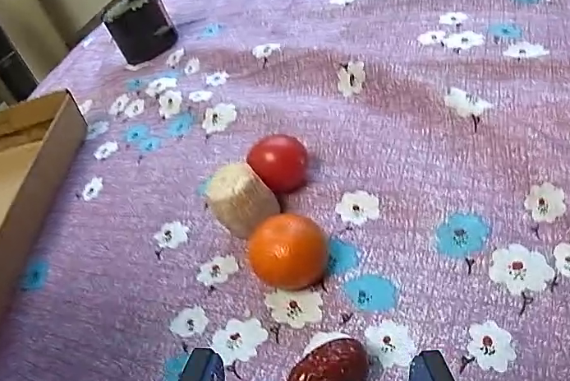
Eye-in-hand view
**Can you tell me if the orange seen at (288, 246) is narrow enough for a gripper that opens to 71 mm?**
yes

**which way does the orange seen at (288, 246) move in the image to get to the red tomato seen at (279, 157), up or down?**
up

